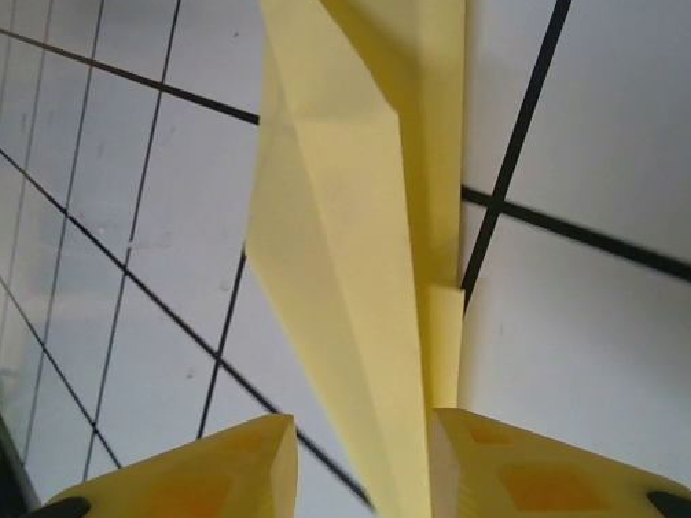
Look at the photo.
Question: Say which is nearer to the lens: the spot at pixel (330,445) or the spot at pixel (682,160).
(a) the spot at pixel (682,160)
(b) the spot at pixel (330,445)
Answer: (a)

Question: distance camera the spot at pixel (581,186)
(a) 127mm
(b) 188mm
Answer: (a)

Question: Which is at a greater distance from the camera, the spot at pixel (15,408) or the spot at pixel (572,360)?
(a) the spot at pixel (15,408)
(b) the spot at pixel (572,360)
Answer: (a)

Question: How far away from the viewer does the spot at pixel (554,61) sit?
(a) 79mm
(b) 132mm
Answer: (b)

